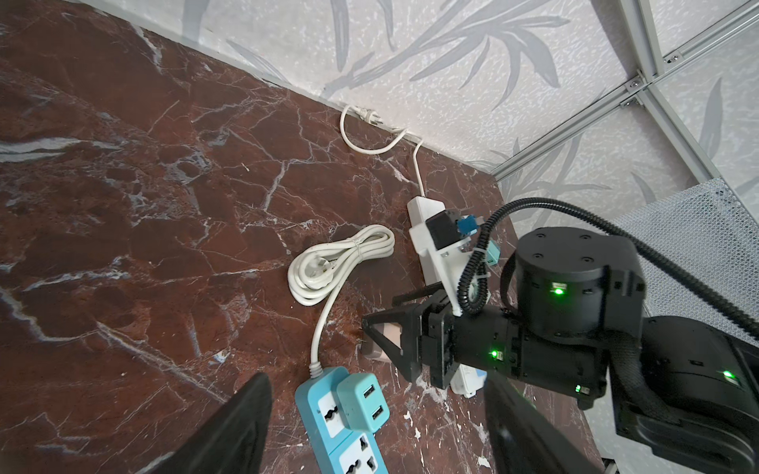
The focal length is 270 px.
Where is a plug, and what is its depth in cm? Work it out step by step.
Location: (359, 392)
Edge pixels: (343, 410), (383, 395)
Span in the image = √((383 − 343)² + (410 − 395)²) = 43 px
Physical span ≈ 3.9 cm
Depth = focal length × physical span ÷ span in the image = 270 × 3.9 ÷ 43 = 24.5 cm
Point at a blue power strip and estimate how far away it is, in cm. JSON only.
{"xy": [346, 450], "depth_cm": 25.1}
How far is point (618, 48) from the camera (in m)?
0.542
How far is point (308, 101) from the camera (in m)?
0.444
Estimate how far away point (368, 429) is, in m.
0.228
